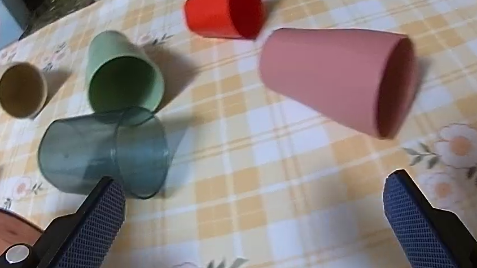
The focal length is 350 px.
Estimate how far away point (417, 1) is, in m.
0.331
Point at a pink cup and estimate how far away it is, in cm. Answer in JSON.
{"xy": [355, 76], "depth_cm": 20.4}
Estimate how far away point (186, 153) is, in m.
0.280
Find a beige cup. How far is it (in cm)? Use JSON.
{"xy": [20, 86], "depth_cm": 38.3}
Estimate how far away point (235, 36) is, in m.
0.351
